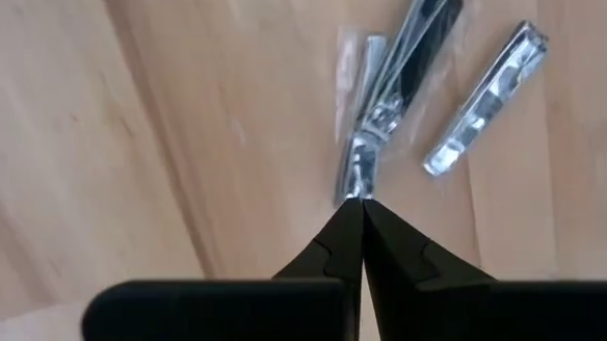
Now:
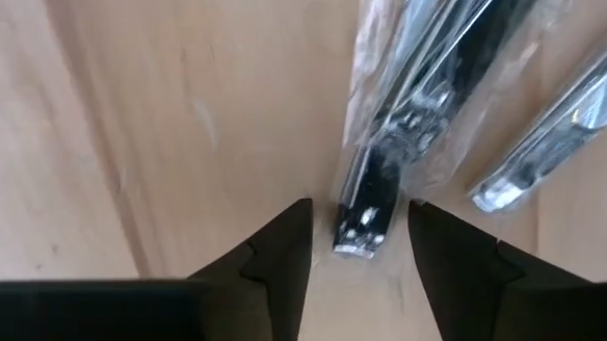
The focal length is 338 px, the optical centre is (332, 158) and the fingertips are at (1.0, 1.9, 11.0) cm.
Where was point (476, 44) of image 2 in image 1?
[413, 67]
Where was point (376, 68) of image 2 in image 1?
[353, 87]
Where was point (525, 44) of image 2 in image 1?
[444, 62]
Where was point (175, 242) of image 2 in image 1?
[222, 226]
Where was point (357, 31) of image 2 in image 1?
[336, 64]
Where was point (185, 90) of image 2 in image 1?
[224, 111]
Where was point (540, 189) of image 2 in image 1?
[468, 158]
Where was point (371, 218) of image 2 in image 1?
[361, 187]
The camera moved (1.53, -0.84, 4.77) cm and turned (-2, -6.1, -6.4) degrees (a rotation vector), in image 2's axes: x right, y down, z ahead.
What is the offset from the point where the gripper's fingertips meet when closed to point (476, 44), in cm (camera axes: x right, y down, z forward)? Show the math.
In image 1: (413, 67)
Lens distortion: small
Without the rotation = (413, 67) rotated by (2, 6.1, 6.4) degrees = (464, 63)
Parallax in y = 63 - 44 = 19 px
Pixels from centre = 63 - 158 = -95 px
Depth = (focal length · move down - pixels from centre · move ahead) / parallax = (338 · (-0.84) - (-95) · 4.77) / 19 = (-283.92 - (-453.15)) / 19 = 169.23 / 19 = 8.9 cm
Right of the camera = (x - centre x) · depth / focal length = (476 - 332) · 8.9 / 338 = 3.8 cm
Down from the camera = (y - centre y) · depth / focal length = (44 - 158) · 8.9 / 338 = -3.0 cm
From the fingertips = (right, down, depth) - fingertips = (3.8, -3.0, 8.9) - (1.0, 1.9, 11.0) = (2.8, -4.9, -2.1) cm
Between the fingers? no
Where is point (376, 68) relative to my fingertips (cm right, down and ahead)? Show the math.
In image 1: (353, 87)
Lens distortion: small
Without the rotation = (353, 87) rotated by (2, 6.1, 6.4) degrees = (398, 78)
Parallax in x = 398 - 376 = 22 px
Pixels from centre = 398 - 332 = 66 px
Depth = (focal length · move right - pixels from centre · move ahead) / parallax = (338 · 1.53 - 66 · 4.77) / 22 = (517.14 - 314.82) / 22 = 202.32 / 22 = 9.2 cm
Right of the camera = (x - centre x) · depth / focal length = (376 - 332) · 9.2 / 338 = 1.2 cm
Down from the camera = (y - centre y) · depth / focal length = (68 - 158) · 9.2 / 338 = -2.4 cm
From the fingertips = (right, down, depth) - fingertips = (1.2, -2.4, 9.2) - (1.0, 1.9, 11.0) = (0.2, -4.3, -1.8) cm
Between the fingers? no
